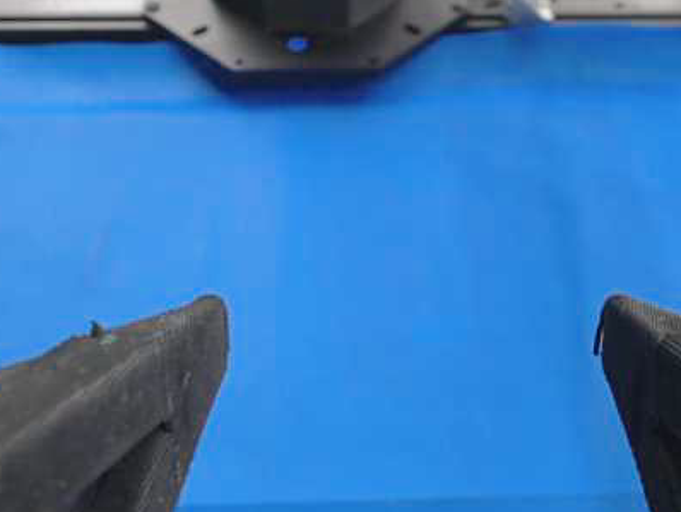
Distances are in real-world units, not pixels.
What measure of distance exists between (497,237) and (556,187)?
5.2 centimetres

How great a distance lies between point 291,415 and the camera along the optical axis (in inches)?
19.91

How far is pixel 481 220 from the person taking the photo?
0.587 meters

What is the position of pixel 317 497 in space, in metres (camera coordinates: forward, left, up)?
(0.478, 0.010, -0.106)

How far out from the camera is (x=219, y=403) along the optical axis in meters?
0.511

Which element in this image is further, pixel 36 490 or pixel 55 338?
pixel 55 338

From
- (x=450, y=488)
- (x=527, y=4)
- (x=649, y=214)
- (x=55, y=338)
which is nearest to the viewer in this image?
(x=450, y=488)

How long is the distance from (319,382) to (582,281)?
149 mm

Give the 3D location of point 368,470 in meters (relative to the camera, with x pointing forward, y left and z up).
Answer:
(0.486, -0.013, -0.096)

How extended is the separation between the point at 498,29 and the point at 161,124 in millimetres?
214

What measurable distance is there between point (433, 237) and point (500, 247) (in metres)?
0.036

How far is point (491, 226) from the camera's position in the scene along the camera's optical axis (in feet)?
1.918

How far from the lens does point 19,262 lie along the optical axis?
567mm

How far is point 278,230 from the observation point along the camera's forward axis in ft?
1.909

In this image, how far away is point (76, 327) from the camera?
21.25 inches

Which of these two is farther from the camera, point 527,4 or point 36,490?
point 527,4

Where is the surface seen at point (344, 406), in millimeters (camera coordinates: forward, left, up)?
(509, -2, -71)

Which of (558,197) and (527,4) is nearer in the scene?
(558,197)

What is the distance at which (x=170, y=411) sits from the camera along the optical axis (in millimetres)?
143

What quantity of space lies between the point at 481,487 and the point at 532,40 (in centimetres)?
30.3

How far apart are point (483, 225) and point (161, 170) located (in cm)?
18.1

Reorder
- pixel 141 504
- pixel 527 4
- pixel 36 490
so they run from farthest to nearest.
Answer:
pixel 527 4, pixel 141 504, pixel 36 490

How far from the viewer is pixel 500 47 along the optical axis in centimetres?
66.5
